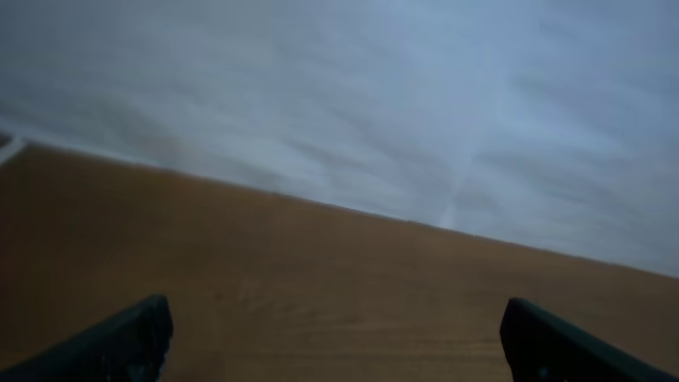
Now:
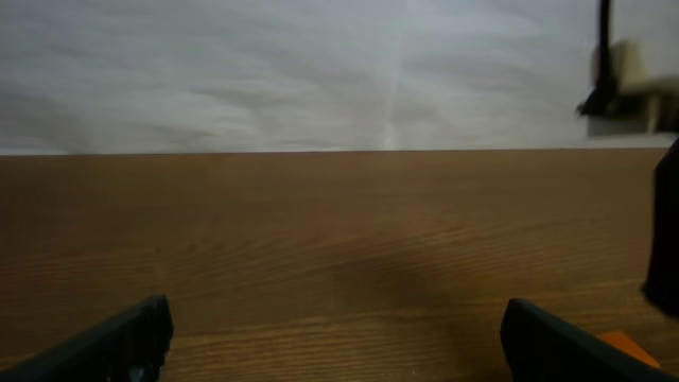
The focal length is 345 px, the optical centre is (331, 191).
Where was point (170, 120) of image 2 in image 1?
[251, 159]
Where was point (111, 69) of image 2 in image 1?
[215, 109]
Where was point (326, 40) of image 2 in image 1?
[409, 122]
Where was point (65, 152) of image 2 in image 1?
[158, 165]
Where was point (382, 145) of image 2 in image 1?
[438, 223]
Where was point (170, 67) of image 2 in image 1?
[264, 116]
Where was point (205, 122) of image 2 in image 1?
[280, 167]
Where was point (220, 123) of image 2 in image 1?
[293, 171]
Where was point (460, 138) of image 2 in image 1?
[519, 234]
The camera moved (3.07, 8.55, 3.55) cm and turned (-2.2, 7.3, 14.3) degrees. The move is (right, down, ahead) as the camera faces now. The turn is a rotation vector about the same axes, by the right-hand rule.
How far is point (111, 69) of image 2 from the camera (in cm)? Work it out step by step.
Match in image 1: (215, 109)
Lens distortion: small
Without the rotation = (215, 109) rotated by (2.2, -7.3, -14.3) degrees = (143, 129)
Disparity in y = 129 - 69 = 60 px
Pixels from centre = 129 - 191 = -62 px
Depth = (focal length × move down - pixels from centre × move ahead) / disparity = (345 × 8.55 - (-62) × 3.55) / 60 = (2949.75 - (-220.1)) / 60 = 3169.85 / 60 = 52.8 cm
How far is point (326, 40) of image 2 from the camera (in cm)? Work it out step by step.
Match in image 1: (409, 122)
Lens distortion: small
Without the rotation = (409, 122) rotated by (2.2, -7.3, -14.3) degrees = (344, 98)
Disparity in y = 98 - 40 = 58 px
Pixels from centre = 98 - 191 = -93 px
Depth = (focal length × move down - pixels from centre × move ahead) / disparity = (345 × 8.55 - (-93) × 3.55) / 58 = (2949.75 - (-330.15)) / 58 = 3279.9 / 58 = 56.6 cm
